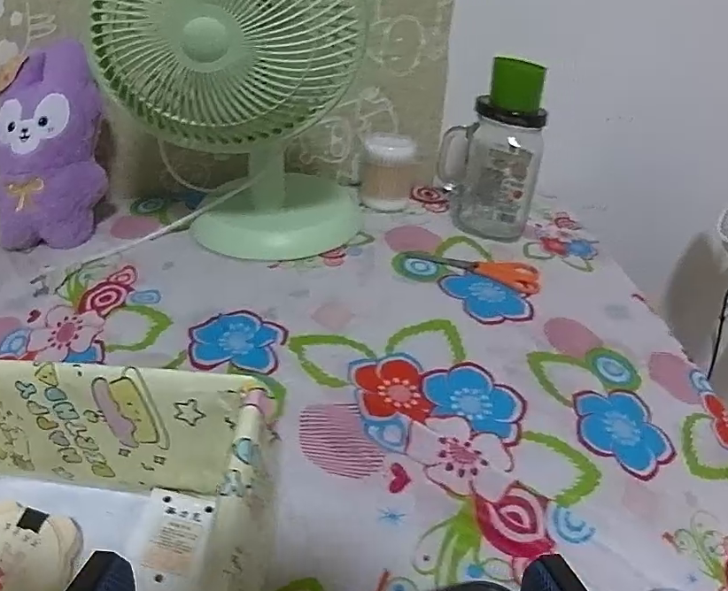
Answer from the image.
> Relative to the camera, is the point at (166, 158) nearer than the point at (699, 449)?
No
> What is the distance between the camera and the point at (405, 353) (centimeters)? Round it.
40 cm
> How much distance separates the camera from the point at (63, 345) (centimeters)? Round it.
38 cm
